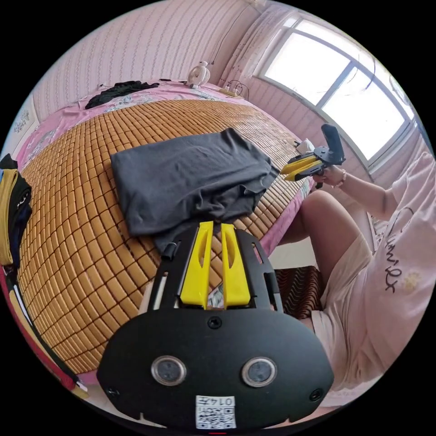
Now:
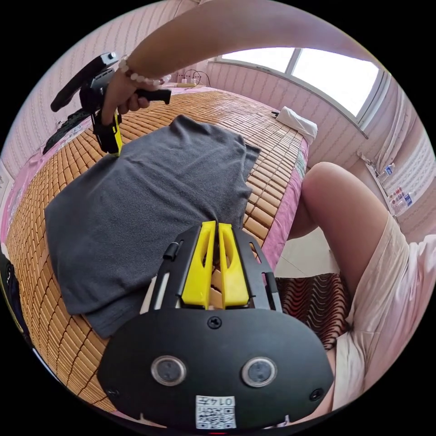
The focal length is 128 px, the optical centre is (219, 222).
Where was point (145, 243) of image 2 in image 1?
[210, 204]
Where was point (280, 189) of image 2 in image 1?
[287, 200]
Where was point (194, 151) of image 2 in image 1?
[239, 160]
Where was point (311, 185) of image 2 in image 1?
[308, 205]
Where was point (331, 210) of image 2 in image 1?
[318, 224]
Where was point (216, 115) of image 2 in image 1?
[252, 133]
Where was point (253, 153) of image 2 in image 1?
[275, 173]
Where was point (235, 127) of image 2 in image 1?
[265, 149]
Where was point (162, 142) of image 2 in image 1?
[217, 145]
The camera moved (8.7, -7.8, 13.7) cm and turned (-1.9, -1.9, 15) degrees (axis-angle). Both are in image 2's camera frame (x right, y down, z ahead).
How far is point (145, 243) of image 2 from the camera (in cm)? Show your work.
In image 1: (210, 204)
Lens distortion: too large to triangulate
Depth by eye ≈ 17.1 cm
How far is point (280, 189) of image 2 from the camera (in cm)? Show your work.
In image 1: (287, 200)
Lens distortion: too large to triangulate
Depth by eye ≈ 28.2 cm
